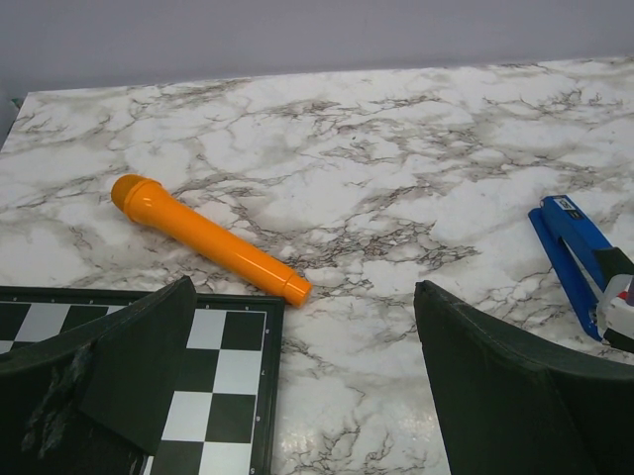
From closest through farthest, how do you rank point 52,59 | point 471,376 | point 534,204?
1. point 471,376
2. point 534,204
3. point 52,59

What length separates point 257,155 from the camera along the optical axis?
1.574ft

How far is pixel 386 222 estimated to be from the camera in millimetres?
427

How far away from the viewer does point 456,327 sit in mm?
106

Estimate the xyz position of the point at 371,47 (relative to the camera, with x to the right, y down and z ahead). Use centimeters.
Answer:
(7.6, -28.4, 56.0)

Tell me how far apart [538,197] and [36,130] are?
636 mm

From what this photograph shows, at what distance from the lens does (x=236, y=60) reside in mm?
556

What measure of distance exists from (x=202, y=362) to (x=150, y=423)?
0.724 feet

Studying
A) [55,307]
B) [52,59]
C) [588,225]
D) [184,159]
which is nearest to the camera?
[55,307]

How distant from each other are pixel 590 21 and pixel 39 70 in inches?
31.25

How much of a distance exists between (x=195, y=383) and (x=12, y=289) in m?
0.201

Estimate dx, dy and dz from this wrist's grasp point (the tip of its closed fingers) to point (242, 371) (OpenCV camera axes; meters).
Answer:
(-0.057, 0.088, 0.169)

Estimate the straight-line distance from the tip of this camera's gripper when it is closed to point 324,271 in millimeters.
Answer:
244

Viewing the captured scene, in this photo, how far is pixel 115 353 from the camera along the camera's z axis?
0.093 m

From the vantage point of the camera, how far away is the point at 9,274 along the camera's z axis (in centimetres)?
38.7

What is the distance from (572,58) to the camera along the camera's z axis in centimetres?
60.3

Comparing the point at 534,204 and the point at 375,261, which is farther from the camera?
the point at 534,204

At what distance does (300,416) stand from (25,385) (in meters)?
0.283

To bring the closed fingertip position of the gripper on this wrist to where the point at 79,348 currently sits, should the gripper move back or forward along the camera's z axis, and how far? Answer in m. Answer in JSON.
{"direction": "back", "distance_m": 0.067}

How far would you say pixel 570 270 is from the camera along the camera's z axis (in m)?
0.384

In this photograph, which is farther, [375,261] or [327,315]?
[375,261]

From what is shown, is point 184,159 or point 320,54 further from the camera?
point 320,54

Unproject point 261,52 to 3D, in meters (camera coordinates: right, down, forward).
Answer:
(-0.084, -0.270, 0.550)

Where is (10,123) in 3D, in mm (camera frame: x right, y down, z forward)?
(-436, -168, 541)

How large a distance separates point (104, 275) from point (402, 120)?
1.328 ft

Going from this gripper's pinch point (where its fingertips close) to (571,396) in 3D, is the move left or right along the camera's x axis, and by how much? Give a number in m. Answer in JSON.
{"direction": "right", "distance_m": 0.044}

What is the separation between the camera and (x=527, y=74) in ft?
1.896
